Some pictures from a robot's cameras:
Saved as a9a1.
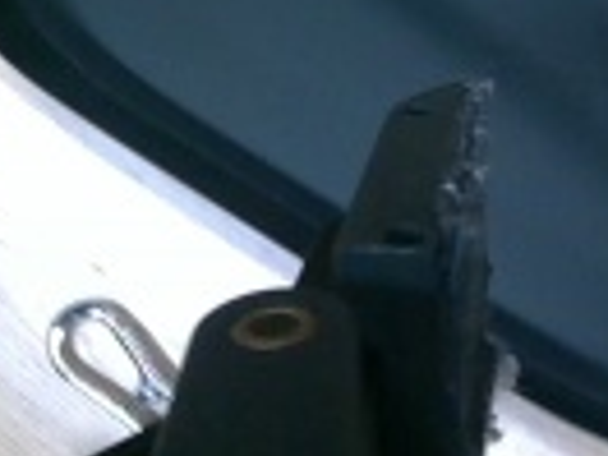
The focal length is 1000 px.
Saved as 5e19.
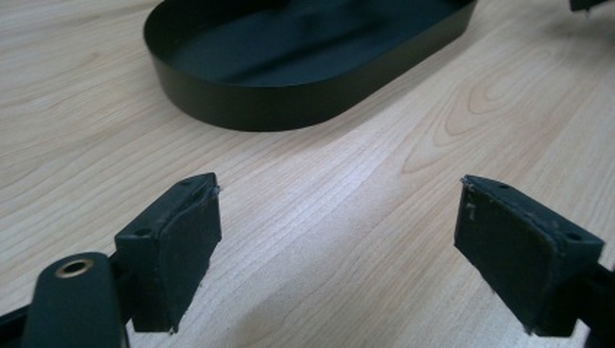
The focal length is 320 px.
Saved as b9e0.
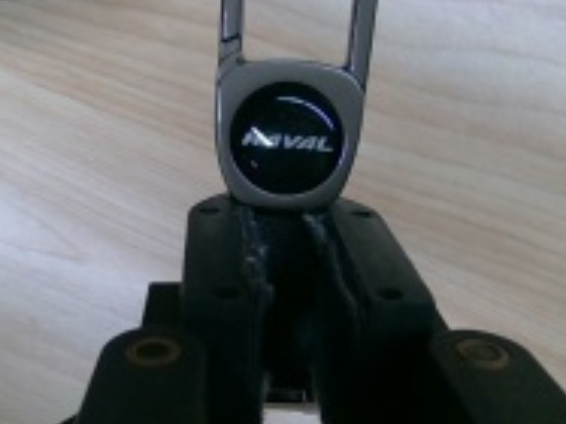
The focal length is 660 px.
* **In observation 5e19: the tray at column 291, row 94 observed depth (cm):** 17
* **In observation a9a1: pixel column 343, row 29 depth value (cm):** 27
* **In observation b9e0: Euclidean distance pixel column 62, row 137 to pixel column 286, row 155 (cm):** 15
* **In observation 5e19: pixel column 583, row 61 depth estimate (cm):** 24
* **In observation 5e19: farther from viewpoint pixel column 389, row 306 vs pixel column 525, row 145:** pixel column 525, row 145
